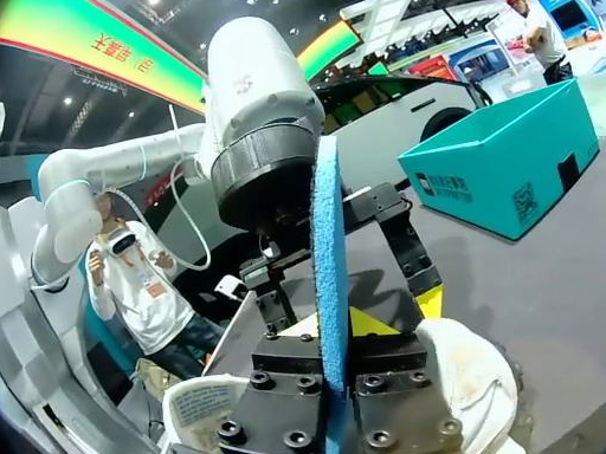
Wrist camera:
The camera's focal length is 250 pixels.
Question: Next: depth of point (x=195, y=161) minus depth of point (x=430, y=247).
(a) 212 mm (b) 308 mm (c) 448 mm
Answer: a

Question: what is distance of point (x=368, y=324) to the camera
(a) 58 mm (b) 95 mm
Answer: b

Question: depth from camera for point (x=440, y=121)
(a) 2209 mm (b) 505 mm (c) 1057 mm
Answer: a

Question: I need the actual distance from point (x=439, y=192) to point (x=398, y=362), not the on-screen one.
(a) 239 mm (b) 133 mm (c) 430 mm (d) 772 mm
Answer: c

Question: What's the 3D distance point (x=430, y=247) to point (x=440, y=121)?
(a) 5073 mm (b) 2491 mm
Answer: b

